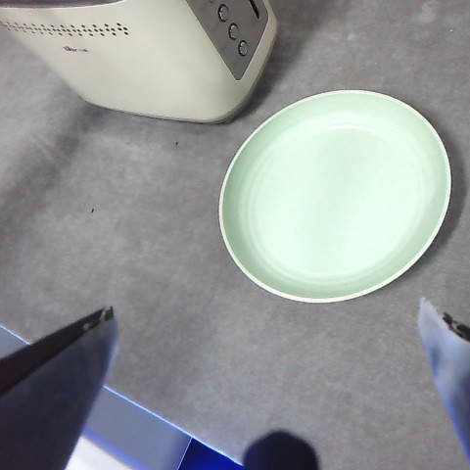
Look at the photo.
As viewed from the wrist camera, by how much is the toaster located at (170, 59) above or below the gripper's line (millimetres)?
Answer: up 75 mm
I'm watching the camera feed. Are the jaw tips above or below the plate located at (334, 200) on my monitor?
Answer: below
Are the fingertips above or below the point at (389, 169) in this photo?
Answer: below
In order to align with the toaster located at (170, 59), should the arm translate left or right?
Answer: left
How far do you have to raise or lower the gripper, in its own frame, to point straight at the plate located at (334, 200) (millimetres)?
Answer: down 40 mm
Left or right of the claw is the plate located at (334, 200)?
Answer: right
